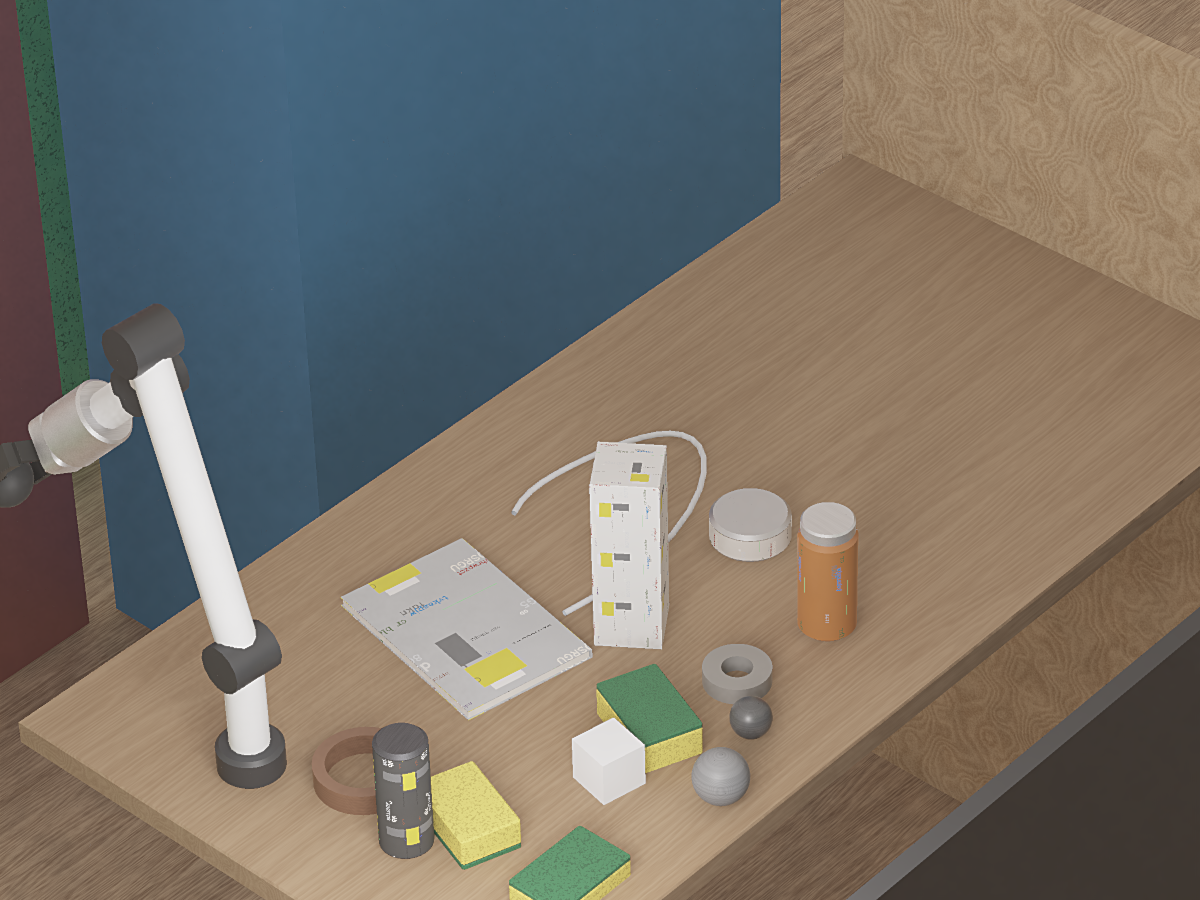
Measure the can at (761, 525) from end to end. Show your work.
True span ≈ 8.4 cm
Edge pixels: (709, 525), (791, 525)
Span in pixels = 791 − 709 = 82 px
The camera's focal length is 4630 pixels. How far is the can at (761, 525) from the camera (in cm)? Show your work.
Distance = focal length × true span ÷ span in pixels = 4630 × 8.4 ÷ 82 = 474.3 cm
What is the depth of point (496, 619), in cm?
466.3
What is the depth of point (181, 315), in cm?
563.5
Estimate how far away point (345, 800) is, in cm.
444.9
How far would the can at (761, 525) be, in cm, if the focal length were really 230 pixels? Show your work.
Distance = focal length × true span ÷ span in pixels = 230 × 8.4 ÷ 82 = 23.6 cm
